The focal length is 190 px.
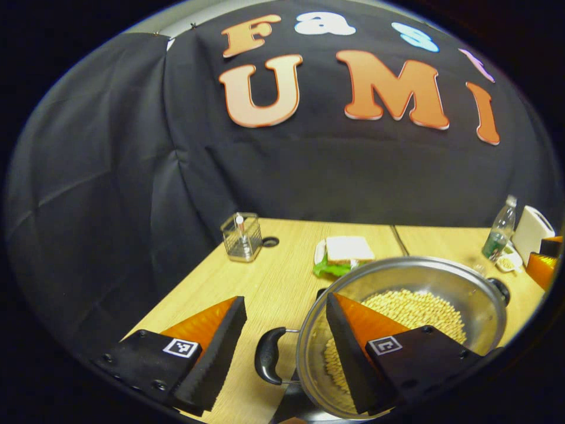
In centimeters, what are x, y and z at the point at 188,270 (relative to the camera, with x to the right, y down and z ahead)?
(-37.5, 26.1, 64.2)

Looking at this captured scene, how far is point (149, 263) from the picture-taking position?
1.642 ft

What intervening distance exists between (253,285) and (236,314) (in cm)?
25.8

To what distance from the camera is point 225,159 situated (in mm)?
670

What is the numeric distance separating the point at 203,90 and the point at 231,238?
2.183 feet

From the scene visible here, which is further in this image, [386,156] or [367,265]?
[386,156]

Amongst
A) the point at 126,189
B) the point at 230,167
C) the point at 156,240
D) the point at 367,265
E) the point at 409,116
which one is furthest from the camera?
the point at 230,167

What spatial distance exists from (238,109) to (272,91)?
14.5cm

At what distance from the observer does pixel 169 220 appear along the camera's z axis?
59.4 centimetres

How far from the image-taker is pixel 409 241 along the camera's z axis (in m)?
0.447

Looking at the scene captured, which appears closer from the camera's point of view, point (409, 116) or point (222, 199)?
point (409, 116)

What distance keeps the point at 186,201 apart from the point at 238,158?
0.281m

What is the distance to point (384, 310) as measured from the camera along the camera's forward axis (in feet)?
0.641

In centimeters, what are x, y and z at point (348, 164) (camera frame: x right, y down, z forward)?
(20.2, -16.8, 53.4)

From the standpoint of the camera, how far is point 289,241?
51.3cm

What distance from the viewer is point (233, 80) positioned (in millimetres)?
498

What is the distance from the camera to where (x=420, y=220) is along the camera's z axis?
52.6 centimetres
